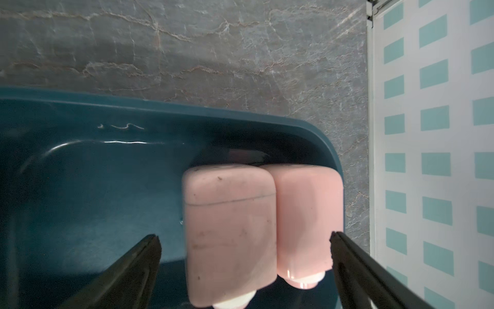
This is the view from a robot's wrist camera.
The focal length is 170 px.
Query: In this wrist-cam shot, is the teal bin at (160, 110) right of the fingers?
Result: no
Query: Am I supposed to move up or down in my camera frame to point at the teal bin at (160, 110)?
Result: up
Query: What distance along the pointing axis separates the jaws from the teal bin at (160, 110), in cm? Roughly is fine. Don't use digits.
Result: three centimetres
